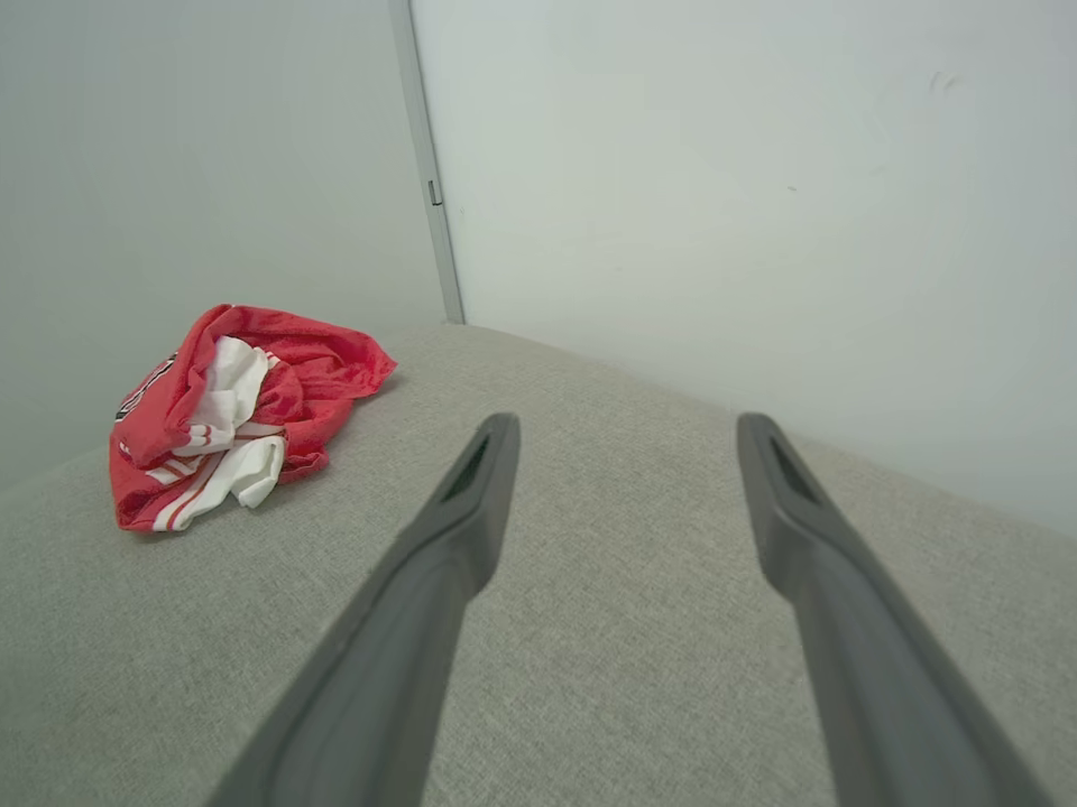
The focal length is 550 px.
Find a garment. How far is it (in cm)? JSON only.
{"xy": [226, 421], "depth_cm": 35.9}
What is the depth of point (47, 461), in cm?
54.9
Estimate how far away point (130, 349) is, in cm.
58.2
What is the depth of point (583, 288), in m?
0.729
